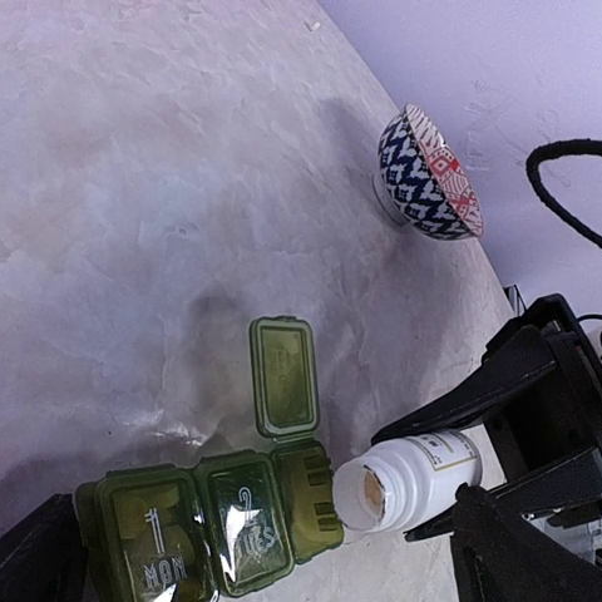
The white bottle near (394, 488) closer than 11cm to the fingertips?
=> Yes
